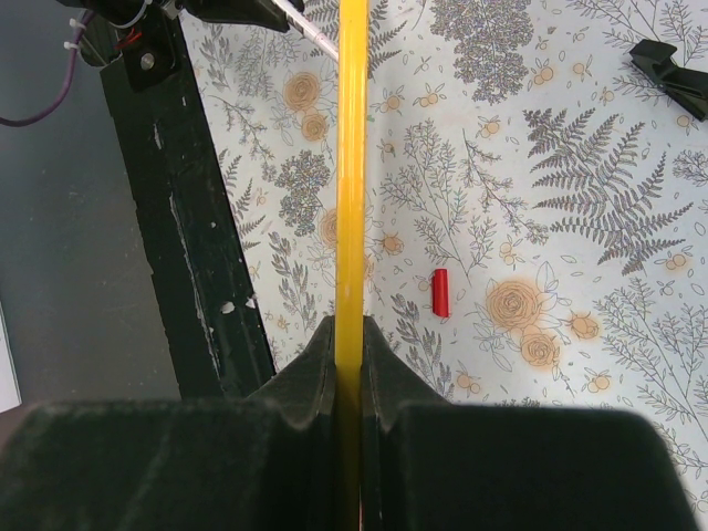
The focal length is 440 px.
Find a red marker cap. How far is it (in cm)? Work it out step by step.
Position in the image: (440, 299)
Edges: (441, 269), (441, 316)
Apparent span = 316 − 269 = 47 px
True span ≈ 4.1 cm
Depth = focal length × true span / apparent span = 440 × 4.1 / 47 = 38.4 cm
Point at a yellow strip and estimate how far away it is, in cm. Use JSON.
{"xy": [350, 243], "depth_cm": 10.1}
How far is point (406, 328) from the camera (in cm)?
39.3
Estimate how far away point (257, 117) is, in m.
0.453
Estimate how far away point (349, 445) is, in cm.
9.8
